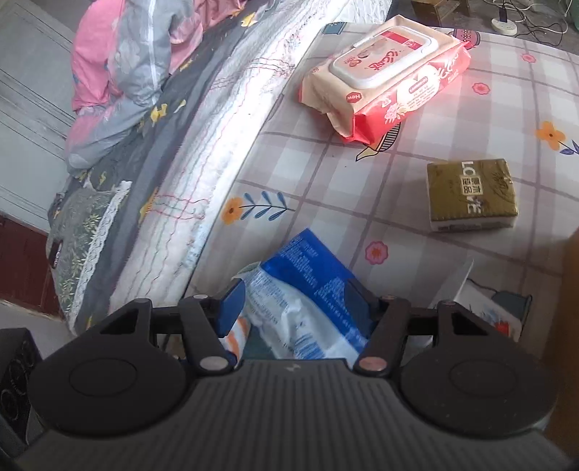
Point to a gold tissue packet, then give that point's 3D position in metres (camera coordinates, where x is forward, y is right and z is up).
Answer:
[470,194], at (0.181, 0.140, 0.021)

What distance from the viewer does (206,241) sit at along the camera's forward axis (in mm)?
347

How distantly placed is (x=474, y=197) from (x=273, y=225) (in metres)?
0.209

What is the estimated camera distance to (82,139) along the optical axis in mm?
765

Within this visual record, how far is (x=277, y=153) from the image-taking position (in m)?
0.336

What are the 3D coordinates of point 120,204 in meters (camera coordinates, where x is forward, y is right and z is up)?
(0.467, -0.347, 0.033)

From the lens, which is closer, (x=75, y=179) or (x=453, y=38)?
(x=453, y=38)

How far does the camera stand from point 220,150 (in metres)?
0.329

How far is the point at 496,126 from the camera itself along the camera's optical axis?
20.8cm

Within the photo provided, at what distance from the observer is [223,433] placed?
0.121ft

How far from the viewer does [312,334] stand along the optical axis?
0.183 meters

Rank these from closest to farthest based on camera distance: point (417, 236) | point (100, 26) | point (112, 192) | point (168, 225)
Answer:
1. point (417, 236)
2. point (168, 225)
3. point (112, 192)
4. point (100, 26)

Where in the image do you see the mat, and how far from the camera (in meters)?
(416,254), 0.216 meters

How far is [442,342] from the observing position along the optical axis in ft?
0.199

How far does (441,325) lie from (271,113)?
14.19 inches

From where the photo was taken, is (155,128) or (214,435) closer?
(214,435)

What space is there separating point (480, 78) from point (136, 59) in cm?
77.9

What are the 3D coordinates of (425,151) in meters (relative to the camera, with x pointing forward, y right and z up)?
(0.244, 0.132, 0.070)

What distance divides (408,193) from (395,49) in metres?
0.161
